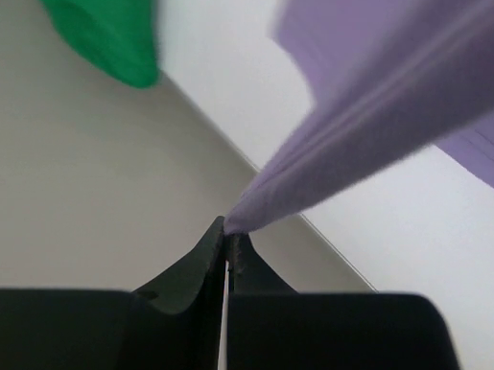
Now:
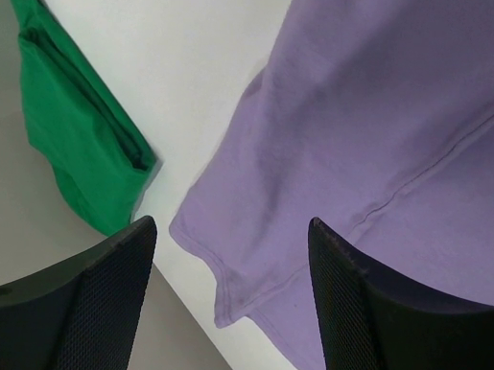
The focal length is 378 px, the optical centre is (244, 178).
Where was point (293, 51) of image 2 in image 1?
out of view
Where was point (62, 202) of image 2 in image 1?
[69, 55]
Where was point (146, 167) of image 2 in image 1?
out of view
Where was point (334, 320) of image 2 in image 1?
on the gripper
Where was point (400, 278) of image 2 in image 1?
on the gripper
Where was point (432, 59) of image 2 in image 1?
out of view
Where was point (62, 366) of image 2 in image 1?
on the gripper
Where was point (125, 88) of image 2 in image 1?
out of view
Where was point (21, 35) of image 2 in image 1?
out of view
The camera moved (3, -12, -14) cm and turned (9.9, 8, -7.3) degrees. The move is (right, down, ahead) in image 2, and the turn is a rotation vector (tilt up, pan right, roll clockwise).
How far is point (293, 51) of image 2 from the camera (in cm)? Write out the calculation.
In image 1: out of view, so can't triangulate
Estimated depth ≈ 16.9 cm
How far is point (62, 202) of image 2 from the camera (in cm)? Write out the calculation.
In image 1: (69, 55)
Lens distortion: small
Without the rotation = (69, 55) rotated by (-9.9, -8, 7.3) degrees = (24, 93)
Parallax in y = 93 − 202 = -109 px
Pixels from centre = 93 − 178 = -85 px
Depth = (focal length × move down − pixels from centre × move ahead) / parallax = (378 × (-12) − (-85) × (-14)) / (-109) = (-4536 − 1190) / (-109) = -5726 / (-109) = 52.5 cm
